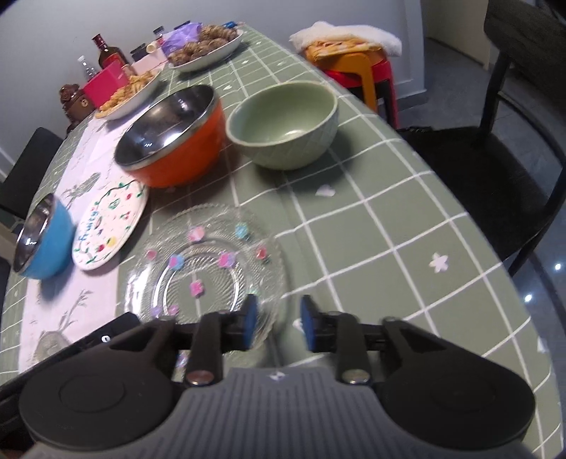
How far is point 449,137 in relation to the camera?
1.965 ft

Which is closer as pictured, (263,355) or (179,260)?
(263,355)

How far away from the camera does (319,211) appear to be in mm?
209

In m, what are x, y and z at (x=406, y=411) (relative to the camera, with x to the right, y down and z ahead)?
(0.026, 0.036, 0.041)

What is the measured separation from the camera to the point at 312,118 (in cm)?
24.1

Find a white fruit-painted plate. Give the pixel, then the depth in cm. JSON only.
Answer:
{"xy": [109, 226], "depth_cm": 28.5}

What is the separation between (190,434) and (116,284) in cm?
25.5

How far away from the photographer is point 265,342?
16.9 cm

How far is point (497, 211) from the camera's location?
459 mm

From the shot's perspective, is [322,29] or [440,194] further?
[322,29]

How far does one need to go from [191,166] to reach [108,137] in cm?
42.1

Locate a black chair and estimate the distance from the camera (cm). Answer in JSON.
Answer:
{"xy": [495, 159], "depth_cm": 51.7}

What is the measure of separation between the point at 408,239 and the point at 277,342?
4.55 inches

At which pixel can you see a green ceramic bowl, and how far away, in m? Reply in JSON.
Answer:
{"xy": [286, 123], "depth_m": 0.255}

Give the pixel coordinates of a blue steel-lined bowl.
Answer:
[44, 243]

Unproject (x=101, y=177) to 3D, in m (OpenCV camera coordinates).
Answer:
(-0.313, -0.108, 0.382)

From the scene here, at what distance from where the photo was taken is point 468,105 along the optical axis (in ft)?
3.866

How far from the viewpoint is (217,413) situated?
0.044 meters

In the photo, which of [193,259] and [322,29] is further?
[322,29]

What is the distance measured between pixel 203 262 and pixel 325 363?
5.06 inches

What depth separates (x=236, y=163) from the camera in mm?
270

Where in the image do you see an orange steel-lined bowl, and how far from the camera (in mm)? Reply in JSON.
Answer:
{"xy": [176, 141], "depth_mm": 202}
